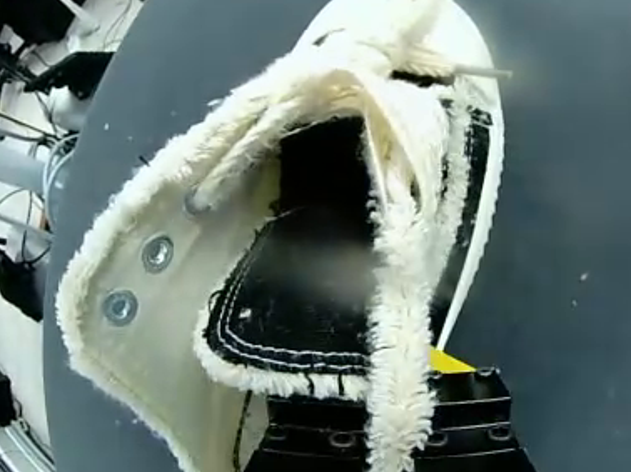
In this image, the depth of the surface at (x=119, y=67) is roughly 0.206 meters.
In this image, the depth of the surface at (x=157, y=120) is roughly 0.189 meters.
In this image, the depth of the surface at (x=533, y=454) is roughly 0.127 meters.
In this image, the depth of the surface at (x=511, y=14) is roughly 0.148 meters.
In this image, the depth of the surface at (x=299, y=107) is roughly 0.083 meters.
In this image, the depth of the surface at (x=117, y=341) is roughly 0.085 meters.
